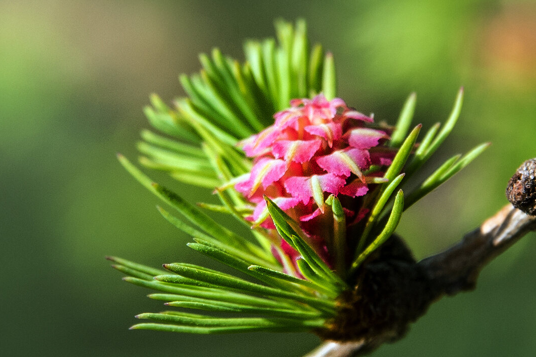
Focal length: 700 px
A grasp on the spiky needle rosette at (278, 190) requires a jaw opening of about 2.5 cm.
Measured from the camera, the spiky needle rosette at (278, 190) is 5.5 cm away.
